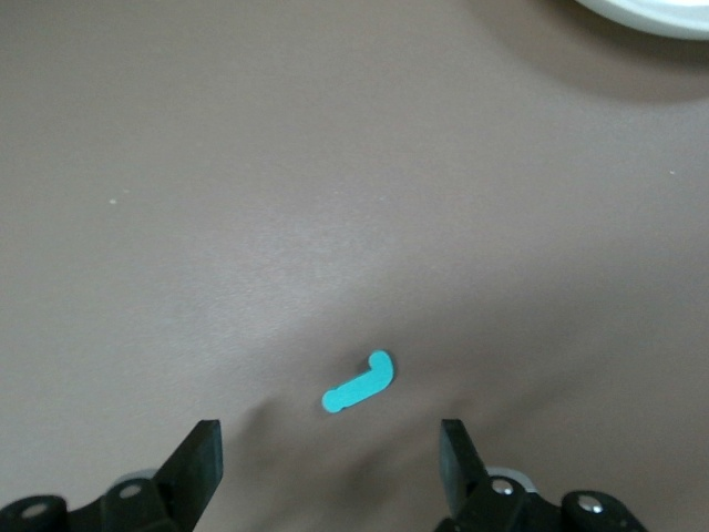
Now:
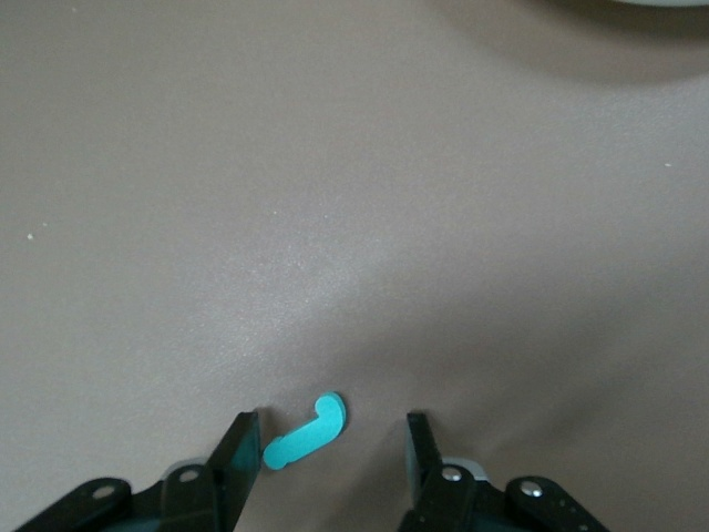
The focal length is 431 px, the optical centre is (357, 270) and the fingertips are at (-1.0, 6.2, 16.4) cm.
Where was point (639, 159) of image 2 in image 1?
[649, 165]
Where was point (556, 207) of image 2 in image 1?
[578, 203]
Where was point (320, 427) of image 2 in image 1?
[373, 378]
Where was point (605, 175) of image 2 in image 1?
[620, 178]
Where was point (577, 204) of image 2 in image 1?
[595, 201]
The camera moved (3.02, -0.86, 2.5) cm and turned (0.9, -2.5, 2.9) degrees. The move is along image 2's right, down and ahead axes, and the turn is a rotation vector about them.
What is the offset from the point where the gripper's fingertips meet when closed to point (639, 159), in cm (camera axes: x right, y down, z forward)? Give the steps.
In image 1: (649, 165)
Lens distortion: small
Corrected for the turn = (649, 165) rotated by (-0.9, 2.5, -2.9) degrees = (670, 154)
Disparity in x = 670 - 639 = 31 px
Pixels from centre = 670 - 357 = 313 px
Depth = (focal length * move right - pixels from centre * move ahead) / disparity = (431 * 3.02 - 313 * 2.5) / 31 = (1301.62 - 782.5) / 31 = 519.12 / 31 = 16.7 cm
Right of the camera ≈ 11.1 cm
Down from the camera ≈ -4.4 cm
Offset = (right, down, depth) - fingertips = (11.1, -4.4, 16.7) - (-1.0, 6.2, 16.4) = (12.1, -10.6, 0.3) cm
Between the fingers? no
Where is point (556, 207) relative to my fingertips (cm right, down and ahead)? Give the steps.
In image 1: (578, 203)
Lens distortion: small
Corrected for the turn = (578, 203) rotated by (-0.9, 2.5, -2.9) degrees = (598, 197)
Disparity in x = 598 - 556 = 42 px
Pixels from centre = 598 - 357 = 241 px
Depth = (focal length * move right - pixels from centre * move ahead) / disparity = (431 * 3.02 - 241 * 2.5) / 42 = (1301.62 - 602.5) / 42 = 699.12 / 42 = 16.6 cm
Right of the camera = (x - centre x) * depth / focal length = (556 - 357) * 16.6 / 431 = 7.7 cm
Down from the camera = (y - centre y) * depth / focal length = (207 - 270) * 16.6 / 431 = -2.4 cm
Offset = (right, down, depth) - fingertips = (7.7, -2.4, 16.6) - (-1.0, 6.2, 16.4) = (8.7, -8.6, 0.2) cm
Between the fingers? no
